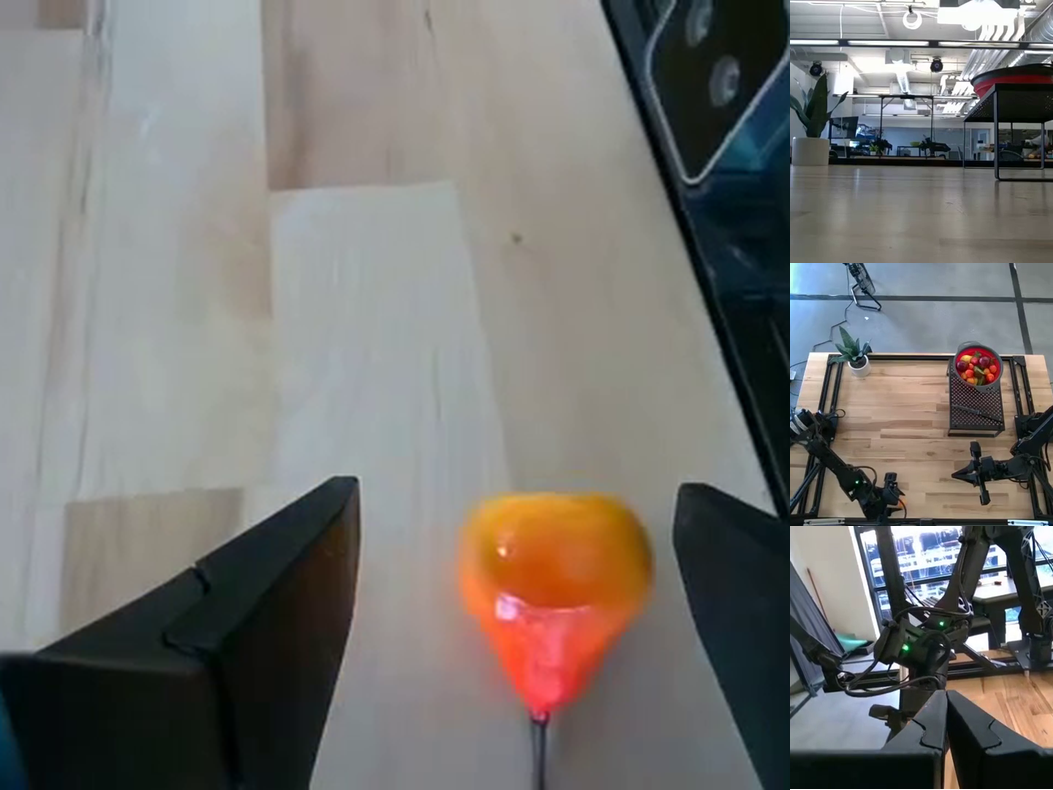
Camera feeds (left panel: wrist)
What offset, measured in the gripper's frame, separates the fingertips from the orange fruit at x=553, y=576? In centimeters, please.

Right 0.5 centimeters, down 0.5 centimeters, back 0.7 centimeters

